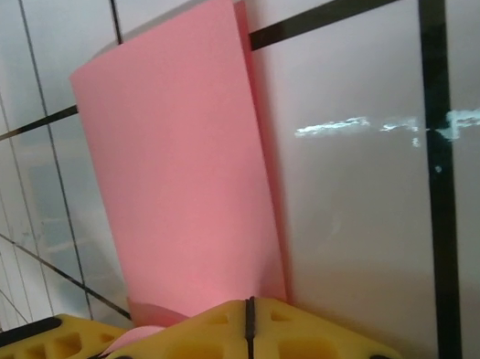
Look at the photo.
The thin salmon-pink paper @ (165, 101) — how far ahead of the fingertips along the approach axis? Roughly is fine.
about 42mm
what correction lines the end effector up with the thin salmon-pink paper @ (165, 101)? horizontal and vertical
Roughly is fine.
26mm left and 46mm up
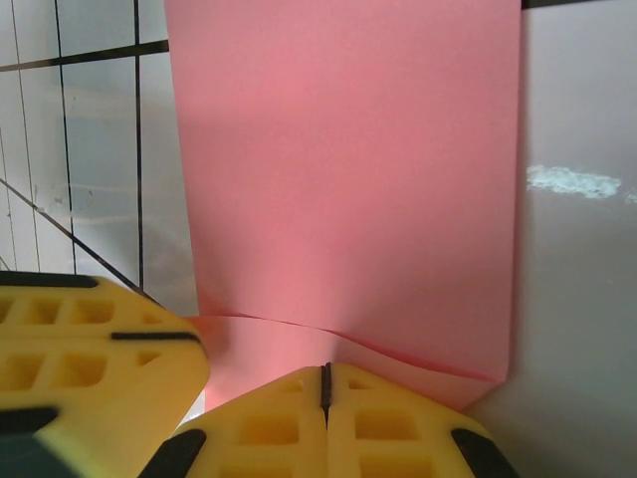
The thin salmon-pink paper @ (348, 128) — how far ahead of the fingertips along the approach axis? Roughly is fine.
about 19mm
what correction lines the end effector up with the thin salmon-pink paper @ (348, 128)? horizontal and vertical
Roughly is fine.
4mm right and 57mm up
